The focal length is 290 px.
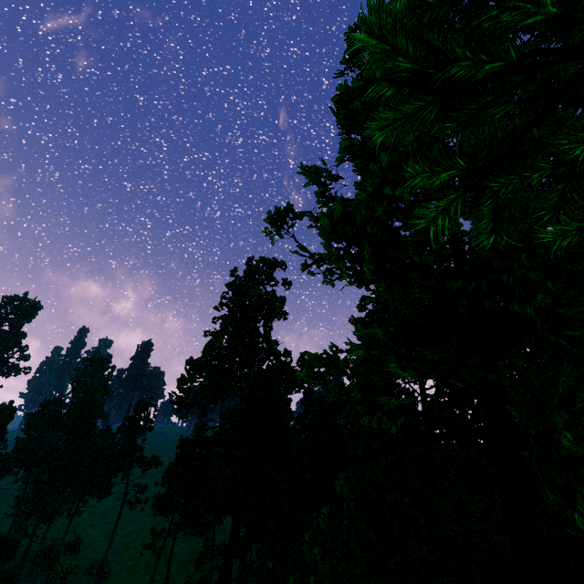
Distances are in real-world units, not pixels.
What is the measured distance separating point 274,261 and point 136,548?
67.0 m

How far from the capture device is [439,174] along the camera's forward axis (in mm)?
2066

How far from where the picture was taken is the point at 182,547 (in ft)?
208

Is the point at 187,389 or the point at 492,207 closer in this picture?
the point at 492,207

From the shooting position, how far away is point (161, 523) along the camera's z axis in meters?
71.1

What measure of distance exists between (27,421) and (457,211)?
85.6 m

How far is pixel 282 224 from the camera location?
12.9 meters

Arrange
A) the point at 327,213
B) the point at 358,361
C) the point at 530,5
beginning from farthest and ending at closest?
1. the point at 327,213
2. the point at 358,361
3. the point at 530,5

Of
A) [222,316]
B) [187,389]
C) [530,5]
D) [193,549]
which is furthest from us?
[193,549]

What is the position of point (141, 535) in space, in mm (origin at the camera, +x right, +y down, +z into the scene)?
(-33992, 55070, 66125)

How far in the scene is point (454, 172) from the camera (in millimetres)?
2002

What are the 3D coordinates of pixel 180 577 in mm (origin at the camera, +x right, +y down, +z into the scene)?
(-21210, 54108, 55406)

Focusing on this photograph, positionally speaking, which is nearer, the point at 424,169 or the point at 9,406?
the point at 424,169

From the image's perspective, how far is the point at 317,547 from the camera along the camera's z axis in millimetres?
11016

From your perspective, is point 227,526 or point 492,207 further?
point 227,526

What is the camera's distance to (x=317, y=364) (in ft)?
27.0

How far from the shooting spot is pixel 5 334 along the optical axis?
7869cm

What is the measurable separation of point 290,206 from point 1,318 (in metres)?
104

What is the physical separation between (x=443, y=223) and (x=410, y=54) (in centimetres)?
106

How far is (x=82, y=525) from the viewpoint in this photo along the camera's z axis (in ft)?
226

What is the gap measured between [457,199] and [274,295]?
47.9 meters

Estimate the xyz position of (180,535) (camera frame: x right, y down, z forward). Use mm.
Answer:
(-25553, 55590, 66750)

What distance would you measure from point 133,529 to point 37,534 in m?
19.9
